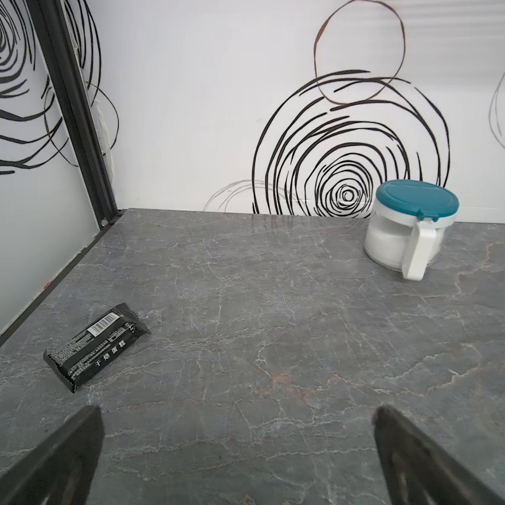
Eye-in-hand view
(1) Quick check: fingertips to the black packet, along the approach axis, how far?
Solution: 13.7 centimetres
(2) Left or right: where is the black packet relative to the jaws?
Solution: left
